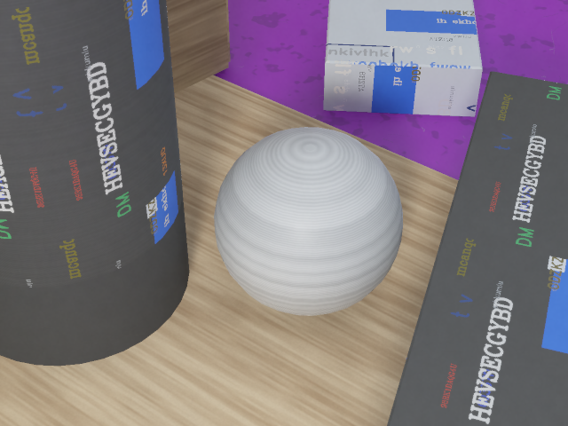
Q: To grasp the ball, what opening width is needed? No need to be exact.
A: Around 6 cm.
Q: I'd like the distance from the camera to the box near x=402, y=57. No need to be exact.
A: Around 45 cm.
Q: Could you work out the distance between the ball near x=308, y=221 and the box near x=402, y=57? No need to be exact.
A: Around 15 cm.
